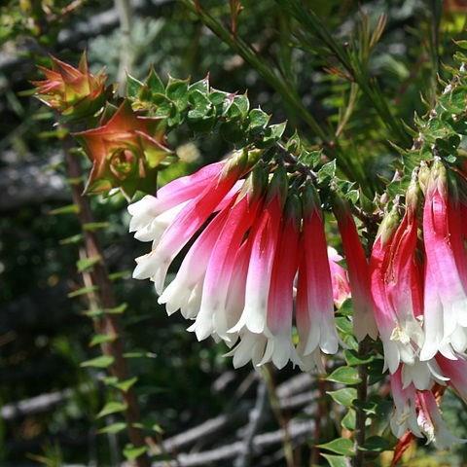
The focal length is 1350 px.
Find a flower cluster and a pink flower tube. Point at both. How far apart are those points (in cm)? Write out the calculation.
Flower cluster: pixel (245, 261), depth ≈ 18.4 cm
Pink flower tube: pixel (284, 288), depth ≈ 18.4 cm
Offset in the image plane ≈ 0.6 cm
Depth offset = 18.4 − 18.4 = 0.0 cm
Distance = √(offset in the image plane² + depth offset²) = √(0.6² + 0.0²) = 0.6 cm
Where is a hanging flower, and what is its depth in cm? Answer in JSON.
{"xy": [314, 283], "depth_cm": 18.2}
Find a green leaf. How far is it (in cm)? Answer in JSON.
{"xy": [344, 376], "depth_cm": 20.5}
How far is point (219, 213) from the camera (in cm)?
18.5
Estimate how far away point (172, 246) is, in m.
0.183
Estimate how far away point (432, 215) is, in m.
0.178
